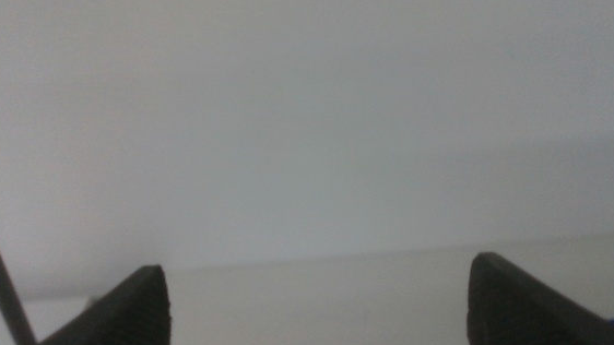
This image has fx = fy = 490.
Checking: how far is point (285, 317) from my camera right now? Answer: 655 mm
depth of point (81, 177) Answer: 649 mm
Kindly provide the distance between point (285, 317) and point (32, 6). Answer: 480 mm
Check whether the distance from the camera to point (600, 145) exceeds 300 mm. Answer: yes
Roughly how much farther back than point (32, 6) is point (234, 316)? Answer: 111 mm
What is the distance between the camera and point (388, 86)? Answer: 614 mm
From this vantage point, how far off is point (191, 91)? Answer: 606 mm
